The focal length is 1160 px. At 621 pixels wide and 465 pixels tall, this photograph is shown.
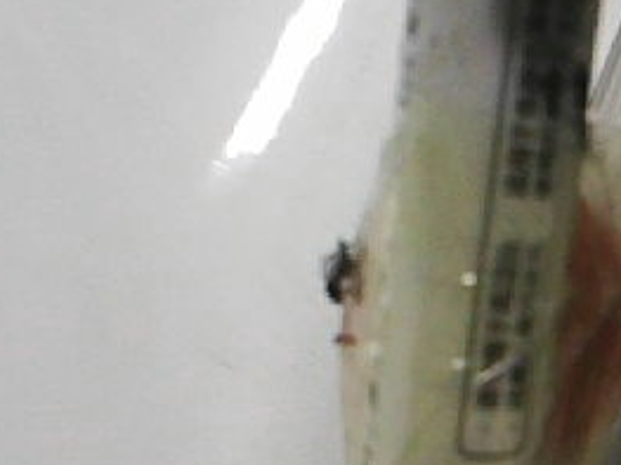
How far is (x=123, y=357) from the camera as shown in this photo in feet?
0.729

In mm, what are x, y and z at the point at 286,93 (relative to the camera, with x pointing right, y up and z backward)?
(-5, 30, -261)

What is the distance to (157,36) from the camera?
25.5 cm

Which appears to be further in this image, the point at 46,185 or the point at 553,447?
the point at 46,185

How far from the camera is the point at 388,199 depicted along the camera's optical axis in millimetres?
89

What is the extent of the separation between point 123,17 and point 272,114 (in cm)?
3.6

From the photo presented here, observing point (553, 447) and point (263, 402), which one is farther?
point (263, 402)

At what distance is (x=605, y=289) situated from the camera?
0.315 feet

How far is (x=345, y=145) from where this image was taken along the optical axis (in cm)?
26.1

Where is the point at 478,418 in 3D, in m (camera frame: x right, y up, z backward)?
(0.013, -0.014, -0.087)

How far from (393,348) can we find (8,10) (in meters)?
0.177

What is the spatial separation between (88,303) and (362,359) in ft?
0.450

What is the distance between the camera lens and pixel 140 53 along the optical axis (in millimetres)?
252

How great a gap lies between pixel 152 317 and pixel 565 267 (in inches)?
5.87

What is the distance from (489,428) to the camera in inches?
3.45

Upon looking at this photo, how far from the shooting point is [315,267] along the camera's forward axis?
24.5cm

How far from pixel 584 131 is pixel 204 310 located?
154mm

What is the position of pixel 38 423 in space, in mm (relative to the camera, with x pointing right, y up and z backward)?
(-48, -34, -212)

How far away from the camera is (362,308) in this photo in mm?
96

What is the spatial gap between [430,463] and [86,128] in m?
0.165
